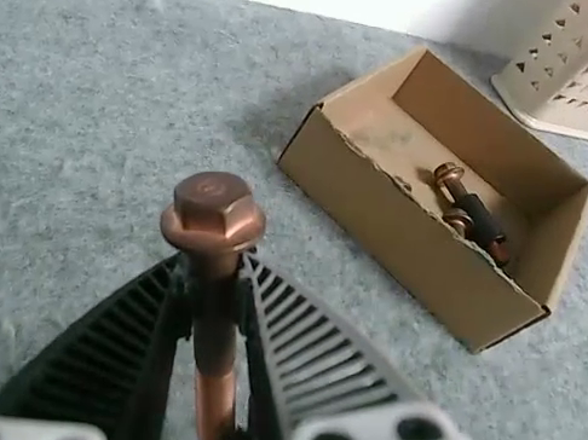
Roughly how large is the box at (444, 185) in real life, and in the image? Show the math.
True size ~ 15.2 cm
Edges: (342, 87), (559, 294)
Apparent size = sqrt((559 - 342)**2 + (294 - 87)**2) = 300 px
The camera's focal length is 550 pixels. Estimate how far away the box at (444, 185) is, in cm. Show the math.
Depth = focal length * true size / apparent size = 550 * 15.2 / 300 = 27.9 cm
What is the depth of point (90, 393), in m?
0.087
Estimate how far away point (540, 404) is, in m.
0.285
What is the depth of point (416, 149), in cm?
39.7
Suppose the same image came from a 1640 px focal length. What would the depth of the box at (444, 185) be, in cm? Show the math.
Depth = focal length * true size / apparent size = 1640 * 15.2 / 300 = 83.1 cm
